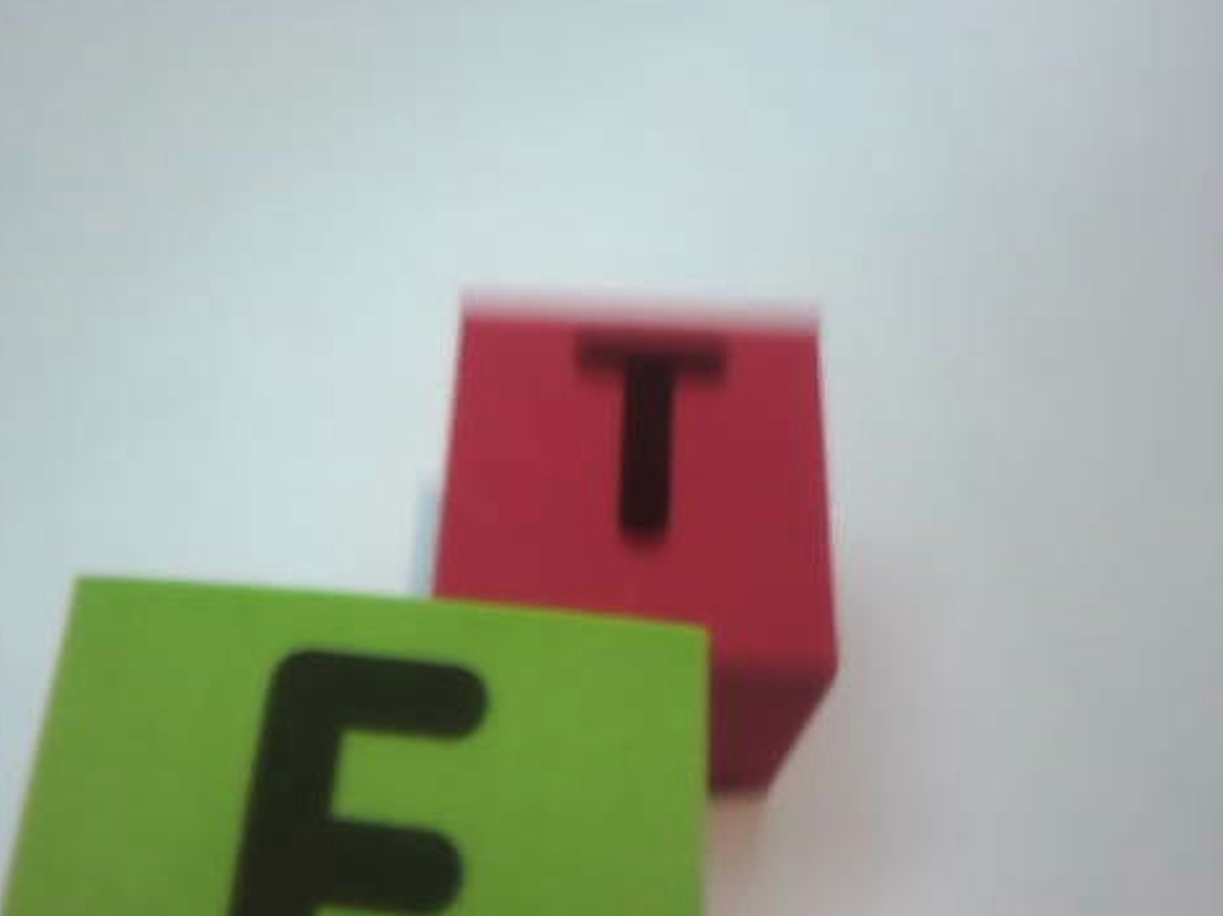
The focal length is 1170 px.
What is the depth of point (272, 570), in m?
0.208
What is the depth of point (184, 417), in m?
0.224
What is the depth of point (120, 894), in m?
0.084
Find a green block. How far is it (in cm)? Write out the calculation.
Position in the image: (513, 803)
Edge pixels: (21, 829), (701, 846)
Span in pixels = sqrt((701 - 21)^2 + (846 - 829)^2) = 680 px
True span ≈ 5.0 cm
Distance = focal length * true span / span in pixels = 1170 * 5.0 / 680 = 8.6 cm
